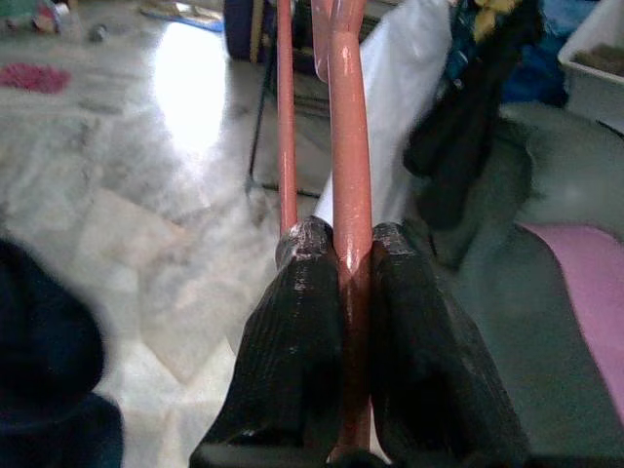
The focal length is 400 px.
Operator: I'd like the distance from the camera to the point at (592, 321).
1. 2709 mm 2. 5948 mm 3. 1234 mm 4. 562 mm
Robot: 4
Operator: How far is the bar at (350, 194) from me, looking through this camera?
1. 90 mm 2. 169 mm
Robot: 1
Operator: need distance the bar at (350, 194) to the point at (555, 85)
1. 693 mm 2. 1144 mm 3. 1887 mm 4. 3114 mm
Robot: 2
Operator: If I'm looking through this camera, how far away is the point at (361, 116)?
1. 99 mm 2. 140 mm
Robot: 1
Operator: Which one is less deep in the scene, the point at (555, 85) or the point at (483, 89)?
1. the point at (483, 89) 2. the point at (555, 85)
Robot: 1
Operator: Tell me how far into the scene the point at (526, 134) sits, measured from the camera.
1. 861 mm 2. 201 mm 3. 1781 mm 4. 416 mm
Robot: 1
Operator: Quick one: depth of the point at (508, 187)?
1. 859 mm 2. 1446 mm 3. 2435 mm
Robot: 1
